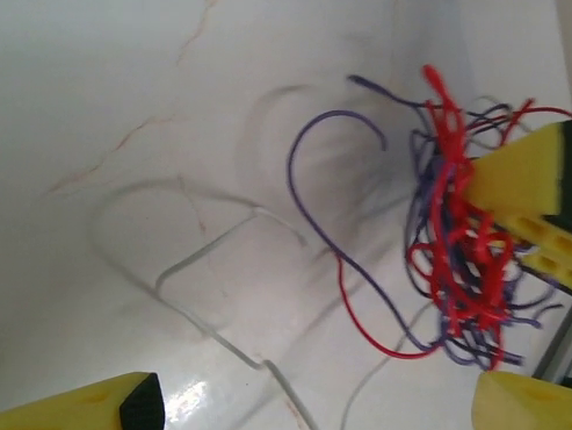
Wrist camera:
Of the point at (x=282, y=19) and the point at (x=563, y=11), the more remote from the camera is the point at (x=563, y=11).
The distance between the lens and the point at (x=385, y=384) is 8.0 inches.
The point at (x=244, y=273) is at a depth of 6.0 inches.
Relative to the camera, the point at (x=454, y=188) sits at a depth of 6.3 inches.
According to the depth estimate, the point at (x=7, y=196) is 4.3 inches from the camera.
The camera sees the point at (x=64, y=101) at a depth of 4.7 inches.
